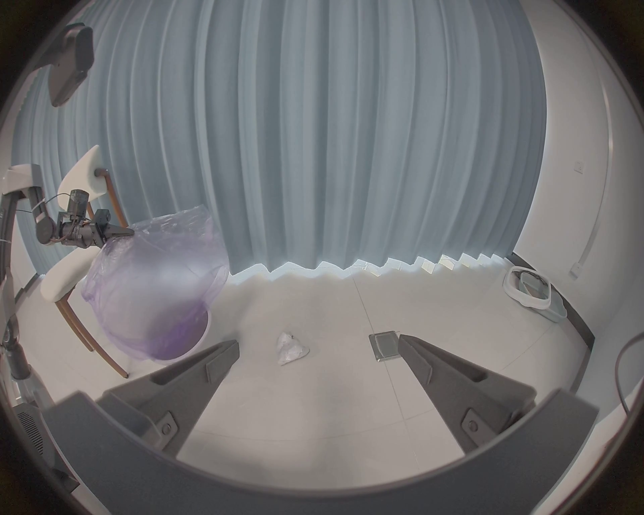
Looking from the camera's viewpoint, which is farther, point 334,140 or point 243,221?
point 243,221

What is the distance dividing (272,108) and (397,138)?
0.515m

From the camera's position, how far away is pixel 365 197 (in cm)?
76.1

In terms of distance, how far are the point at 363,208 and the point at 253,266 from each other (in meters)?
0.668

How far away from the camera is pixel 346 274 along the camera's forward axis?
35.33 inches

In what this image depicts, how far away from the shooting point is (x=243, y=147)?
2.014 ft

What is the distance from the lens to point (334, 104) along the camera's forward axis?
532 mm

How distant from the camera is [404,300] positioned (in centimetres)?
74.1

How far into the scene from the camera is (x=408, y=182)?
706 millimetres

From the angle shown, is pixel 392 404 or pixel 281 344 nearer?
pixel 392 404

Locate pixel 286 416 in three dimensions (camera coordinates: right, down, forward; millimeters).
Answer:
(-98, 448, 378)

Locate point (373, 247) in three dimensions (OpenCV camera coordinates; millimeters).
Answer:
(276, -55, 904)

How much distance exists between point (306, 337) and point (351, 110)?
2.863ft

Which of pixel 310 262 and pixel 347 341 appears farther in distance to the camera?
pixel 310 262

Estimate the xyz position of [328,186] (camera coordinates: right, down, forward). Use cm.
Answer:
(3.2, -31.1, 72.0)

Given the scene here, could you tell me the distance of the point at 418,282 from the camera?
2.760ft

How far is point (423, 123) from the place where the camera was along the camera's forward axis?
55.2 centimetres

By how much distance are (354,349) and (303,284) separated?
391 millimetres

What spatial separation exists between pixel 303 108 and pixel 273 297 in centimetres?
78.4

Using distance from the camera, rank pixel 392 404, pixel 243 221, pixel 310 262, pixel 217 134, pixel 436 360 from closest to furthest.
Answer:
pixel 436 360 → pixel 392 404 → pixel 217 134 → pixel 243 221 → pixel 310 262

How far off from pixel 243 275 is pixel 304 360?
568 mm

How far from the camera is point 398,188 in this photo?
0.713m

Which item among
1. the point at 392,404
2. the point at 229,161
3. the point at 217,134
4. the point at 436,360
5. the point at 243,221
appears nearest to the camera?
the point at 436,360
